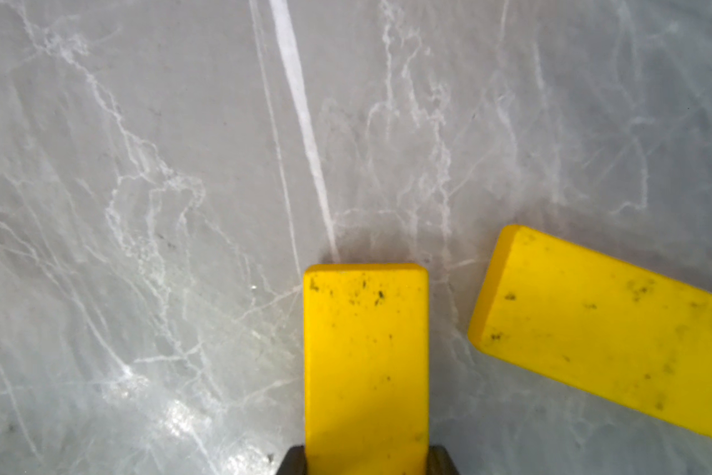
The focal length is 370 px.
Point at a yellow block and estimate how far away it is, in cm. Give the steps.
Location: (585, 318)
Edge pixels: (660, 417), (705, 292)
Size in pixels = √((705 - 660)² + (417 - 292)²) = 133 px
Actual size ≈ 2.9 cm
Distance from the camera = focal length · actual size / size in pixels = 370 · 2.9 / 133 = 8.1 cm
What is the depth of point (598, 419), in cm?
10.1
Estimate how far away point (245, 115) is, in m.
0.10
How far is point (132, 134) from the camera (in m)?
0.10
